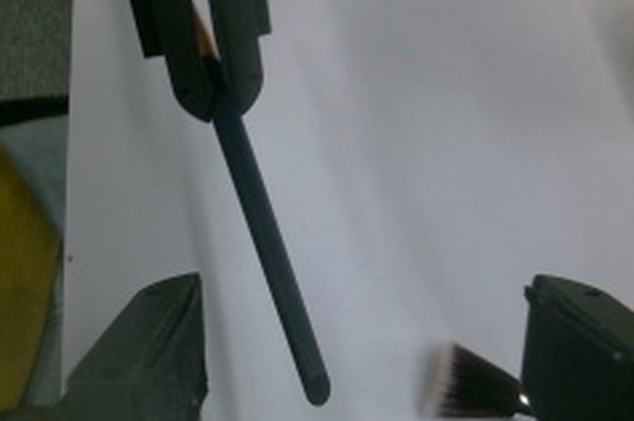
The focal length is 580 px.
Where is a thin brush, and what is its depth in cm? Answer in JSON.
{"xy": [478, 393], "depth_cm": 19.7}
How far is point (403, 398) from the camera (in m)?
0.21
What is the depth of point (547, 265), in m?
0.23
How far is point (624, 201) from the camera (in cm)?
23.5
